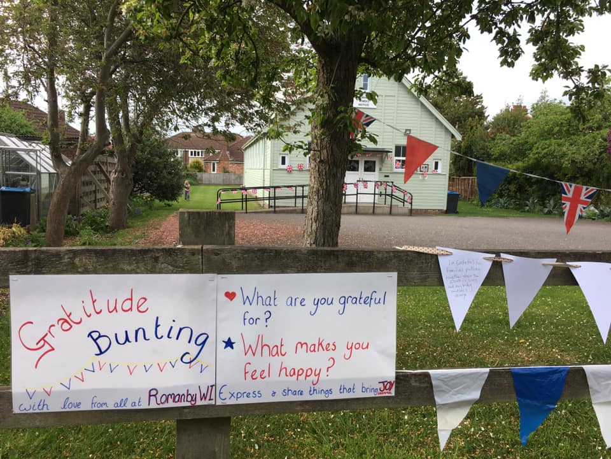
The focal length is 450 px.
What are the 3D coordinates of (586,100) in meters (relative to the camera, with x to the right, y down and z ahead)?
(3.32, -1.52, 5.27)

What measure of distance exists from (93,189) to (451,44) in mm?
15655

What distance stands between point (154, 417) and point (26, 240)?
8974 millimetres

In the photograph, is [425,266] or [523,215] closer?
[425,266]

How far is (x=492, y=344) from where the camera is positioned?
4629 mm

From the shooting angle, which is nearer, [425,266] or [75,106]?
[425,266]

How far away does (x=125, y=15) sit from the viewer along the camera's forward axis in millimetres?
4156

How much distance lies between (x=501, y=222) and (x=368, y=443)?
56.1ft

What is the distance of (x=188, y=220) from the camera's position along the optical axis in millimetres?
2016

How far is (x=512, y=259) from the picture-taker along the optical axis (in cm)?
221

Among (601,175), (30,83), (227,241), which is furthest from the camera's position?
(601,175)

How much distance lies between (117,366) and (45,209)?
11.9 meters

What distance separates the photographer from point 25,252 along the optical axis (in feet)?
5.91

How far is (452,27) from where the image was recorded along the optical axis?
455 centimetres

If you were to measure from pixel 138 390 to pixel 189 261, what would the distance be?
1.97ft

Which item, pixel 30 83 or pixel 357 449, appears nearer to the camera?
pixel 357 449

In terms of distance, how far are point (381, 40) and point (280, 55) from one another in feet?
17.0

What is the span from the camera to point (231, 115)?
10.1 metres

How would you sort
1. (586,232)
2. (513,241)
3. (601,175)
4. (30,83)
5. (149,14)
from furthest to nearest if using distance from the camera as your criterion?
(601,175) > (586,232) > (513,241) > (30,83) > (149,14)

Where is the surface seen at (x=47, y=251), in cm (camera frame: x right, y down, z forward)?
(-104, 9, 180)

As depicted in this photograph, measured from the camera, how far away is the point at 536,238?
1284 centimetres

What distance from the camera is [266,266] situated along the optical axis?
1.97 meters

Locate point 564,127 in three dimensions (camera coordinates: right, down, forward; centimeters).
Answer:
(1316, -515, 2264)
